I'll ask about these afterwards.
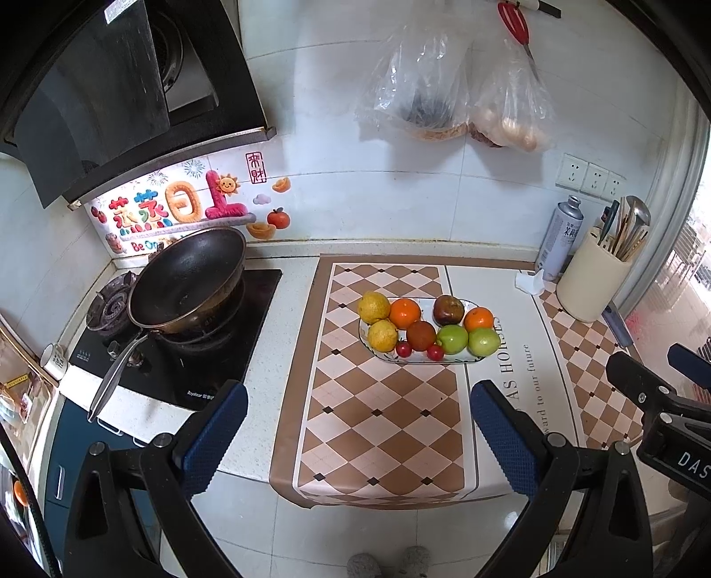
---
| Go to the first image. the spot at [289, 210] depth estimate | 64 centimetres |
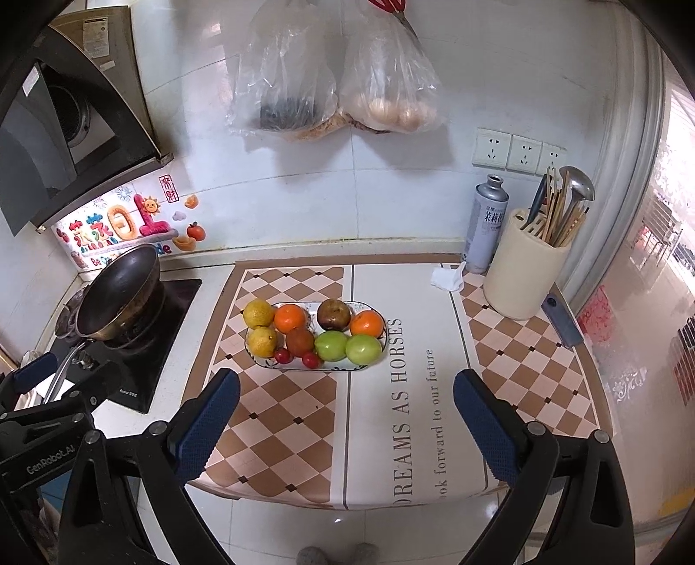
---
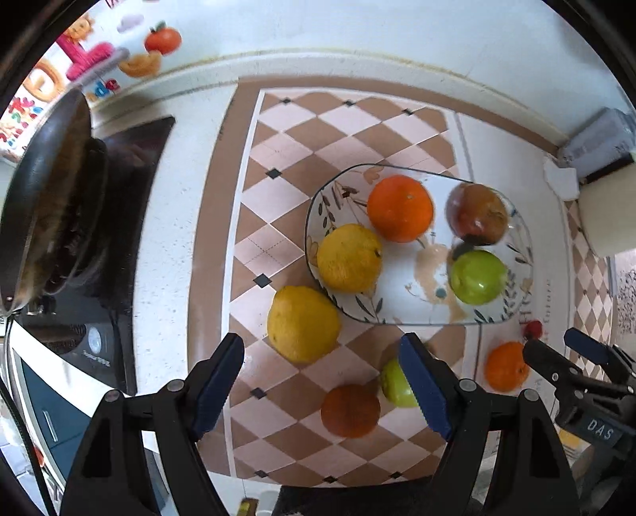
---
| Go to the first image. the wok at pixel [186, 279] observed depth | 58 centimetres |
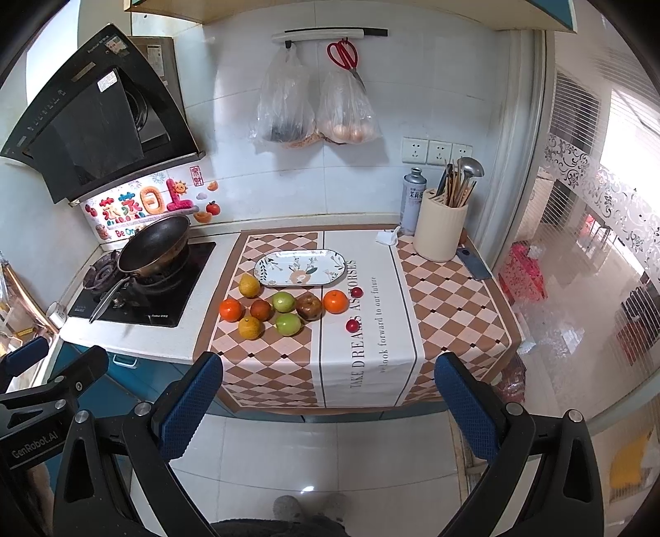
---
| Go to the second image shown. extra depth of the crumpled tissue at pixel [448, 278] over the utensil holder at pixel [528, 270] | 18 centimetres |
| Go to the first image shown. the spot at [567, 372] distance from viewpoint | 44 centimetres |
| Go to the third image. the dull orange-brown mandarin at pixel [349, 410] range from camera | 18 centimetres |
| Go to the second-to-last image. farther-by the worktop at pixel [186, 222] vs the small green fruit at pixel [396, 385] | 6 centimetres |
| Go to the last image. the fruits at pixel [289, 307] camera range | 65 centimetres |
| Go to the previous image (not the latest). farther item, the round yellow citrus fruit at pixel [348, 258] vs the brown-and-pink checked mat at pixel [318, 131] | the brown-and-pink checked mat |
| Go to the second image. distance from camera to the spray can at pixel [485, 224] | 52 centimetres |
